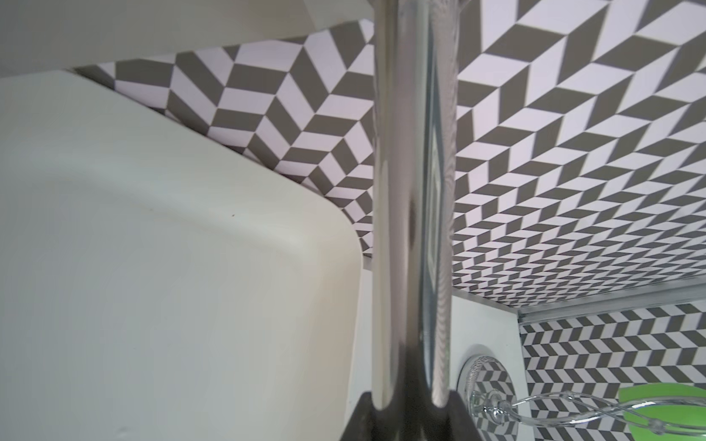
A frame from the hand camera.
the camera and point (312, 64) more than 10cm apart?
a) No
b) Yes
Answer: b)
Quick check: how far is point (518, 109) from point (515, 314)?
a) 12.1cm
b) 54.6cm
c) 25.7cm
Answer: b)
depth of point (662, 325)
a) 23.2cm
b) 44.1cm
Answer: b)
